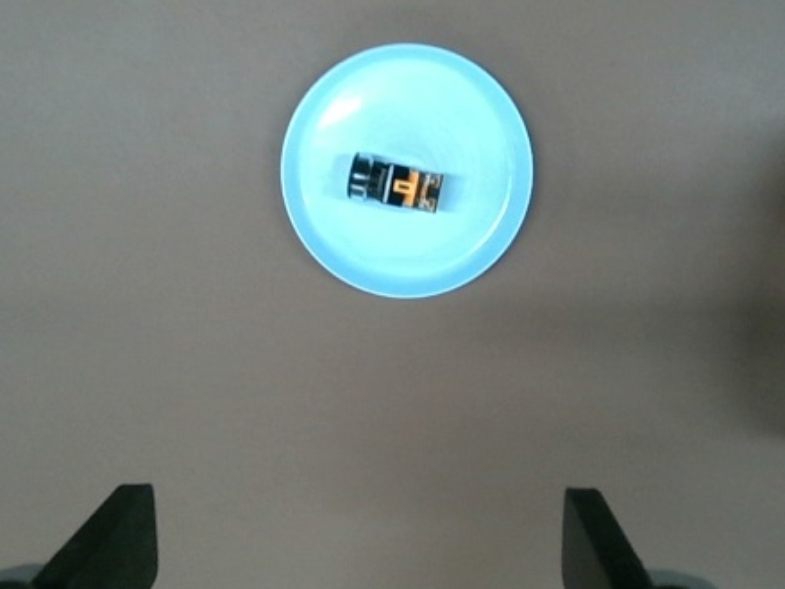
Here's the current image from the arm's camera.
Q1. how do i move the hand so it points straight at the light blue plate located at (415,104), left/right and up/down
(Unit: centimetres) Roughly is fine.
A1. right: 2 centimetres; up: 15 centimetres

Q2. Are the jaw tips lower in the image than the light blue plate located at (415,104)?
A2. yes

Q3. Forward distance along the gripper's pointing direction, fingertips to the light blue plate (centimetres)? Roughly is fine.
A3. 36 centimetres

